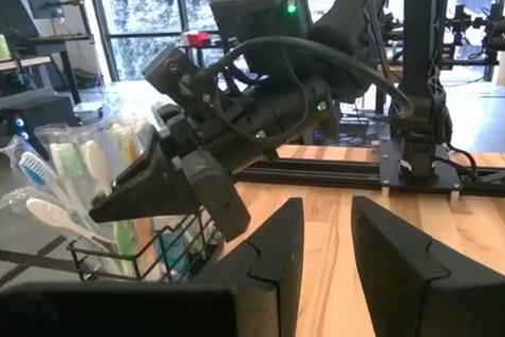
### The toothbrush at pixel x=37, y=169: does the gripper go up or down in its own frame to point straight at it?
Down.

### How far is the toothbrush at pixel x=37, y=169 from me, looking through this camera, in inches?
10.8 inches.

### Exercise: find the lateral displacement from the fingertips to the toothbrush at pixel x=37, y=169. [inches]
8.8 inches left.

